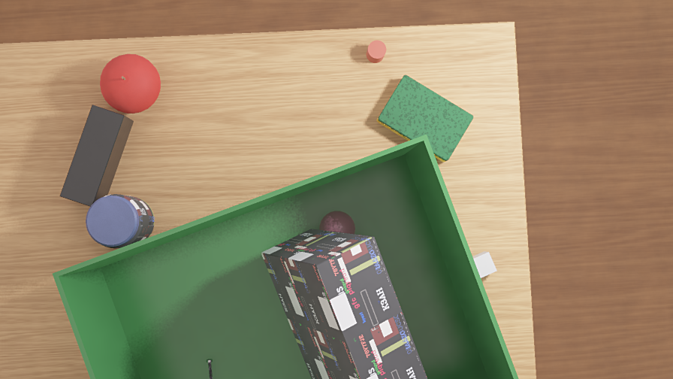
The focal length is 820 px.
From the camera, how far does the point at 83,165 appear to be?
0.936 m

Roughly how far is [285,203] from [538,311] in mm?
1099

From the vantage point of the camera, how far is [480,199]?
39.54 inches

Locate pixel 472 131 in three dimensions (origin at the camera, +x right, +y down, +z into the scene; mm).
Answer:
(168, -71, 1008)

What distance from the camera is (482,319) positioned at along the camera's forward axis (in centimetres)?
88.0

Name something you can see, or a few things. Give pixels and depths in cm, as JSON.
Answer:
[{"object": "cube", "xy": [484, 264], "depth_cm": 97.7}, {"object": "jar", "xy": [119, 220], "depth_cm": 89.0}, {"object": "block", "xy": [97, 156], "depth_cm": 93.7}, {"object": "sponge", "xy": [425, 116], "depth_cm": 98.2}]

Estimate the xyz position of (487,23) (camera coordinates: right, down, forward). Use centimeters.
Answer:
(18.7, -20.5, 101.5)

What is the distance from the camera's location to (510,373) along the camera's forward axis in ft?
2.735

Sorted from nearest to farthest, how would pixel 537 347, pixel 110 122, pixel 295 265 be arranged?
pixel 295 265
pixel 110 122
pixel 537 347

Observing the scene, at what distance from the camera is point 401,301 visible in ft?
3.256

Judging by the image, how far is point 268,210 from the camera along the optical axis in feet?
3.252

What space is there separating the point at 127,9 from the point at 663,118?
1290mm

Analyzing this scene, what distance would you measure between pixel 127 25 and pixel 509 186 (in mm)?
1202

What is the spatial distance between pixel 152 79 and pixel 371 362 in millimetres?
410

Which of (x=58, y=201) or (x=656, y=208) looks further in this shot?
(x=656, y=208)

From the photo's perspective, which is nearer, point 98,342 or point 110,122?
point 98,342

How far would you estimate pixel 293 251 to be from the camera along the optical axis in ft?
2.861

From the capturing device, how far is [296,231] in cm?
99.1
